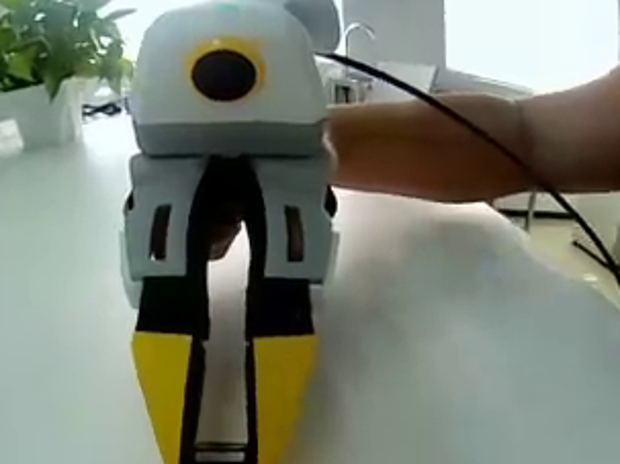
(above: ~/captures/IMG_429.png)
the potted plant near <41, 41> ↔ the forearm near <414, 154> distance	66 centimeters
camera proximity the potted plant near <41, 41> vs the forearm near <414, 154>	The forearm
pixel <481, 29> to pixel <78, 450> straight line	278 centimeters
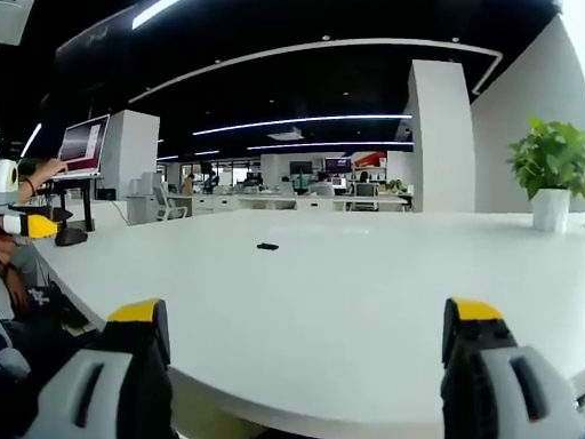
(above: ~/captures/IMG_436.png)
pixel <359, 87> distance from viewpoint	322 centimeters
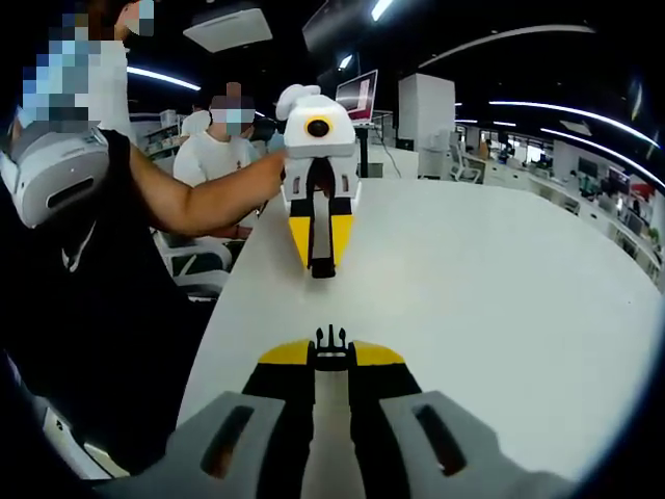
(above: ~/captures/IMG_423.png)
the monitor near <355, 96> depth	78 centimeters
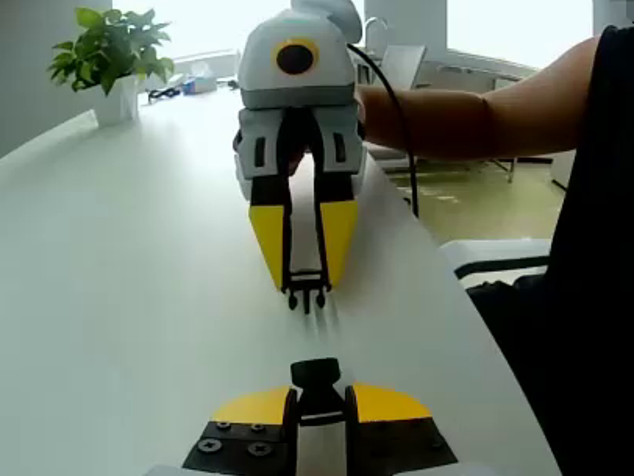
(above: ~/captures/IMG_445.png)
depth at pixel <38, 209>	32 centimeters
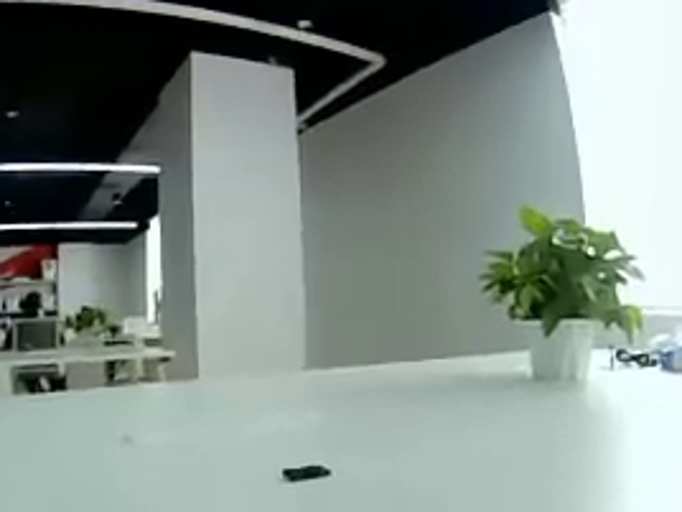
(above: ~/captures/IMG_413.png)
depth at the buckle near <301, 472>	46 centimeters
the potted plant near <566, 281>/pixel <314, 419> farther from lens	The potted plant near <566, 281>
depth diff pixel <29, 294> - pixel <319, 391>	288 centimeters
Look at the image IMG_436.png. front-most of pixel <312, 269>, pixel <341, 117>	Pixel <312, 269>
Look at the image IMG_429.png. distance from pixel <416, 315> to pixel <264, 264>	12 centimeters
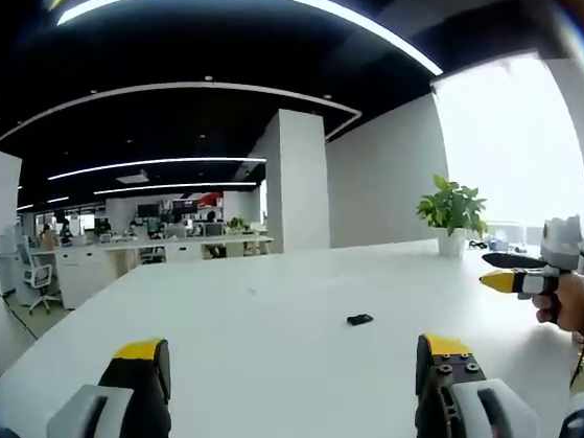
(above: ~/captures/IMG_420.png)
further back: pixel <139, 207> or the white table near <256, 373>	Pixel <139, 207>
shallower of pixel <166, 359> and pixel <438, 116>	Pixel <166, 359>
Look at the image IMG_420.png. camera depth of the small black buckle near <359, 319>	31 centimeters
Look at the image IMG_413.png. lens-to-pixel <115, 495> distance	39 centimeters
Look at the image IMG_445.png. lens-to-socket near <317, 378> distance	12 centimeters
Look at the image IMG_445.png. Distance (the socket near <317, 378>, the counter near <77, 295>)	19 centimeters
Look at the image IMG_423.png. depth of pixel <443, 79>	327 centimeters
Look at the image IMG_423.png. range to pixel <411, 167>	197 centimeters
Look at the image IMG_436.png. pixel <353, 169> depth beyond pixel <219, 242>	390 centimeters
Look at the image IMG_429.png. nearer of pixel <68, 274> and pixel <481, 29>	Pixel <68, 274>
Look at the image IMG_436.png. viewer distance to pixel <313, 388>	12 centimeters
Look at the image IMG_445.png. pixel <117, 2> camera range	149 centimeters
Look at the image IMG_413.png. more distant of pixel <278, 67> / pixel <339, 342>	Pixel <339, 342>
